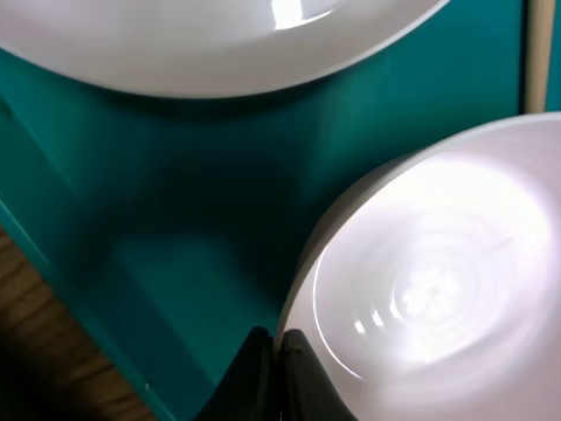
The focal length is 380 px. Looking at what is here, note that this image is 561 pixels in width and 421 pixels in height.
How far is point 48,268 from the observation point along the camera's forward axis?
10.9 cm

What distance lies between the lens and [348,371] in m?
0.133

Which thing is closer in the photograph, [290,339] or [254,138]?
[290,339]

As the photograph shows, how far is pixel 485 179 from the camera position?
10.9cm

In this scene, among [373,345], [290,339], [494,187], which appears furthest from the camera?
[373,345]

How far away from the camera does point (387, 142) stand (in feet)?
0.383

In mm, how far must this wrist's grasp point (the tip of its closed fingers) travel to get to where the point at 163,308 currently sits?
48

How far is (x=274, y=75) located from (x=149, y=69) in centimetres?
3.1

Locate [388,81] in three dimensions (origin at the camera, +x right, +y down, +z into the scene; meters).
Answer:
(0.032, -0.038, 0.112)

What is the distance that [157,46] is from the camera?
0.098 m

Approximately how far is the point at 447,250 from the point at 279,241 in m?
0.054

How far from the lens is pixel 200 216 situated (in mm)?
119

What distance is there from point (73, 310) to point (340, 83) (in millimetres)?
104

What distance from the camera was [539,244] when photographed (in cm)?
11.6

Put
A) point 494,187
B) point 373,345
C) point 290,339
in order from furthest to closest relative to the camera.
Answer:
point 373,345, point 494,187, point 290,339

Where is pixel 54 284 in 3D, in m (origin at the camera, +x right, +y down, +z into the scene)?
(-0.066, 0.022, 0.109)

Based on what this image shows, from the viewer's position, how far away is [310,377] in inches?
2.66

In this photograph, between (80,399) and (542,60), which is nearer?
(542,60)

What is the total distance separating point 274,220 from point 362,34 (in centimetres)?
5.8

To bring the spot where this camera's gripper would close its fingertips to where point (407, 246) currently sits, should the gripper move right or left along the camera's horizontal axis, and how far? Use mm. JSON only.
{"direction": "right", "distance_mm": 42}

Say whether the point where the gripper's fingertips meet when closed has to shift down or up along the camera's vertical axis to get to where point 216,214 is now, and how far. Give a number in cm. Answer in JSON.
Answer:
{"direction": "up", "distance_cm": 3.3}

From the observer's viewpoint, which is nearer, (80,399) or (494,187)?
(494,187)

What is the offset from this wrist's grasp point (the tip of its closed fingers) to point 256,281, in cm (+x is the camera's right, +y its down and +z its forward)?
(-0.6, -1.1, 3.1)

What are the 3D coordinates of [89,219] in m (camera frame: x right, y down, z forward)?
(-0.059, 0.003, 0.117)

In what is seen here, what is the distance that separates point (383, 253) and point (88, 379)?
113 mm

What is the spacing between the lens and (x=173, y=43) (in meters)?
0.099

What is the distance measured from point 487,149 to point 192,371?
11.6 centimetres
